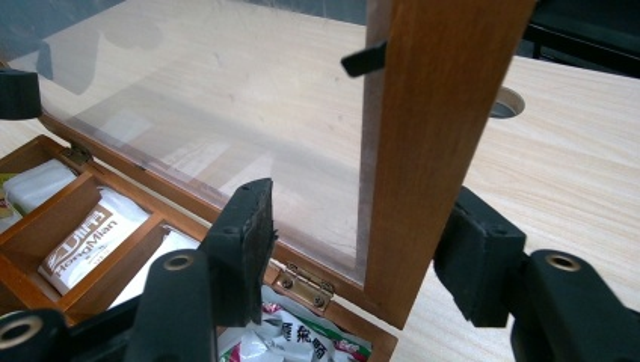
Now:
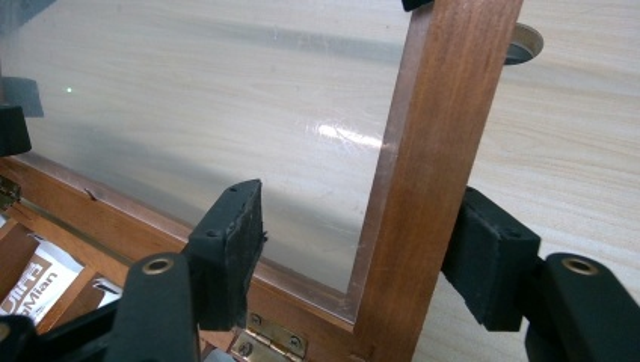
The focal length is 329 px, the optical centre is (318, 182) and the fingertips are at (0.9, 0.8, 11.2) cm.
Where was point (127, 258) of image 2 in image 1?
[184, 213]
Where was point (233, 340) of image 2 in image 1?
[277, 276]
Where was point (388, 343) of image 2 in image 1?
[391, 301]
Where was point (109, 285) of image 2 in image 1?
[174, 229]
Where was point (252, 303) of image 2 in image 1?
[286, 258]
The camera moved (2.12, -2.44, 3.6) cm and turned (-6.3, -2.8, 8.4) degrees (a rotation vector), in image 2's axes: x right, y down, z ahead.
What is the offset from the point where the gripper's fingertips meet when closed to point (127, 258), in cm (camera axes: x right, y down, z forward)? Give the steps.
Match in image 1: (184, 213)
Lens distortion: small
Without the rotation = (184, 213) rotated by (6.3, 2.8, -8.4) degrees = (206, 194)
Shift in x = 206 - 127 = 79 px
Pixels from centre = 206 - 318 = -112 px
Depth = (focal length × move right - pixels from centre × move ahead) / shift = (329 × 2.12 - (-112) × 3.6) / 79 = (697.48 - (-403.2)) / 79 = 1100.68 / 79 = 13.9 cm
Right of the camera ≈ -8.2 cm
Down from the camera ≈ 3.3 cm
From the fingertips = (right, down, depth) - fingertips = (-8.2, 3.3, 13.9) - (0.9, 0.8, 11.2) = (-9.1, 2.5, 2.7) cm
Is that point where the fingertips would close? no
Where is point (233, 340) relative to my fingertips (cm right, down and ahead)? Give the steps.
Match in image 1: (277, 276)
Lens distortion: small
Without the rotation = (277, 276) rotated by (6.3, 2.8, -8.4) degrees = (305, 241)
Shift in y = 241 - 340 = -99 px
Pixels from centre = 241 - 182 = 59 px
Depth = (focal length × move down - pixels from centre × move ahead) / shift = (329 × (-2.44) - 59 × 3.6) / (-99) = (-802.76 - 212.4) / (-99) = -1015.16 / (-99) = 10.3 cm
Right of the camera = (x - centre x) × depth / focal length = (233 - 318) × 10.3 / 329 = -2.7 cm
Down from the camera = (y - centre y) × depth / focal length = (340 - 182) × 10.3 / 329 = 4.9 cm
From the fingertips = (right, down, depth) - fingertips = (-2.7, 4.9, 10.3) - (0.9, 0.8, 11.2) = (-3.6, 4.1, -0.9) cm
Is that point where the fingertips would close? no
